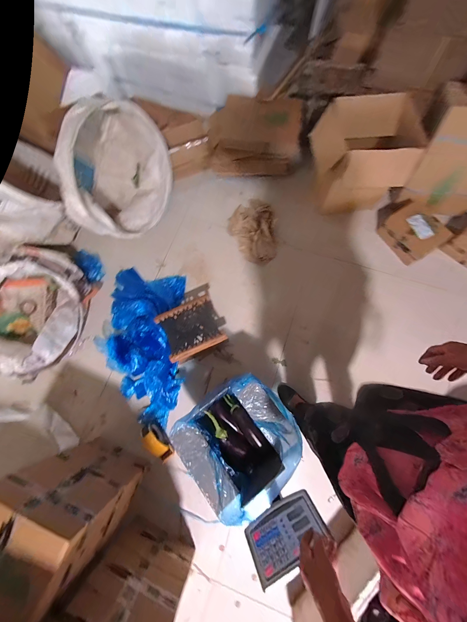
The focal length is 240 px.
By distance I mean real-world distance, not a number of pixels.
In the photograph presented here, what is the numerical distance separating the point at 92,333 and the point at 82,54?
64.82 inches

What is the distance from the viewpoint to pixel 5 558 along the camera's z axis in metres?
0.604

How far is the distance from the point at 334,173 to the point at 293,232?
327 millimetres

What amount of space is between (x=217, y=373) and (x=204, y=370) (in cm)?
7.1

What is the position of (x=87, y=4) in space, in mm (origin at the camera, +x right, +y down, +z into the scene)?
(-750, -1580, 1233)

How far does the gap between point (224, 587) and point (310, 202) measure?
5.961 feet

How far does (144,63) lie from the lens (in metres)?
1.407

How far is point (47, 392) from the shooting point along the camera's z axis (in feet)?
4.029

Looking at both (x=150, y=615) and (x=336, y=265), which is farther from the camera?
(x=336, y=265)

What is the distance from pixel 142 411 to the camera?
45.81 inches

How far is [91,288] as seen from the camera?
125.2 centimetres

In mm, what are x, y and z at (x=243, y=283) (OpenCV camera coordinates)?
(56, -152, 1330)

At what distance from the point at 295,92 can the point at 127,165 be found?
123.9 centimetres

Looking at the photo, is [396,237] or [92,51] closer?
[396,237]

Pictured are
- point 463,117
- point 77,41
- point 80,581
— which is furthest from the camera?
point 77,41

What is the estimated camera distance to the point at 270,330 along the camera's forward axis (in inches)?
49.10

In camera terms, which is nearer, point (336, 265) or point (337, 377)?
point (337, 377)

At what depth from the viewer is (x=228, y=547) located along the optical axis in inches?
39.88

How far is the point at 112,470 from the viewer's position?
2.967 feet

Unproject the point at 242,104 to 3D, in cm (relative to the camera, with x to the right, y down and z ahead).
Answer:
(5.4, -120.9, 140.1)

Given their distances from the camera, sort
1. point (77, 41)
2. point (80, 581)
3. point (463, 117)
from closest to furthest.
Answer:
point (80, 581), point (463, 117), point (77, 41)

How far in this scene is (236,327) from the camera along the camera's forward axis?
124.6 centimetres

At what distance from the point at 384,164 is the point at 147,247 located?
1.241 m
